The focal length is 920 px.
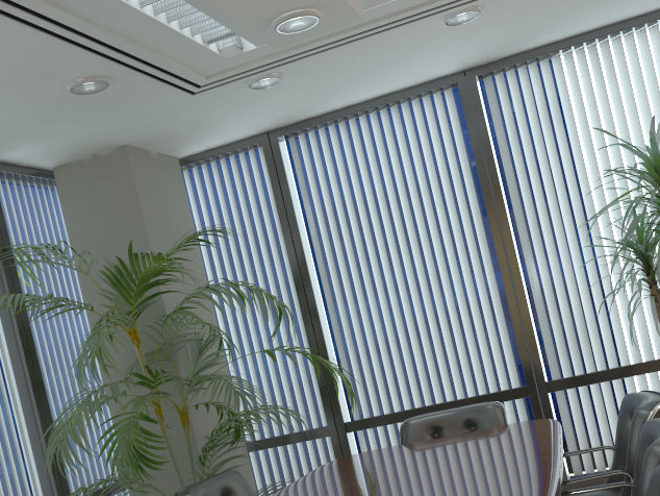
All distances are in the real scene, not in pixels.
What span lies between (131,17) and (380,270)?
3162 millimetres

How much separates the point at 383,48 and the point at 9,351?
2.99m

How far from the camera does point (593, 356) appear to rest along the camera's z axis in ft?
21.1

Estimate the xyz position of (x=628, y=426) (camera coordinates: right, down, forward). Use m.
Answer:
(1.40, 0.83, 4.22)

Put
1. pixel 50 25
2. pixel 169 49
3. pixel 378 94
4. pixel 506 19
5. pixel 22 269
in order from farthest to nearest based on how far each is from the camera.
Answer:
1. pixel 378 94
2. pixel 22 269
3. pixel 506 19
4. pixel 169 49
5. pixel 50 25

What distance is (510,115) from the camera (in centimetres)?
660

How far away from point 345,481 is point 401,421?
2455 mm

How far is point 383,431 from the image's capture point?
6.80 meters

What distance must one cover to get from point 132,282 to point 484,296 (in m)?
2.58

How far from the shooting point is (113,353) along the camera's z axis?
642cm

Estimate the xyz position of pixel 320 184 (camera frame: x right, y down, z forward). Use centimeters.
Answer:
(-7, -47, 706)

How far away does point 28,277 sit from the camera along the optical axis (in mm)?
6209

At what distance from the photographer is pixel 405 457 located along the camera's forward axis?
460 centimetres

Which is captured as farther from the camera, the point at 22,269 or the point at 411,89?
the point at 411,89

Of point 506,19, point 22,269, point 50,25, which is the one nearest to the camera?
point 50,25

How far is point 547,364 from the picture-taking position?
6.53m

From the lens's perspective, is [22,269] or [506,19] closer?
[506,19]

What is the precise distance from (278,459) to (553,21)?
3745 millimetres

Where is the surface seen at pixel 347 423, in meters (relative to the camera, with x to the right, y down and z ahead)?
(0.13, 1.32, 6.81)

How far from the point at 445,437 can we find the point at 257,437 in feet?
8.04

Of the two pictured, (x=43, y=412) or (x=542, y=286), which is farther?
(x=542, y=286)

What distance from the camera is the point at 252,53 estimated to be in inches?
203

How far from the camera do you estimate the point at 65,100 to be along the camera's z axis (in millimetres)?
5196
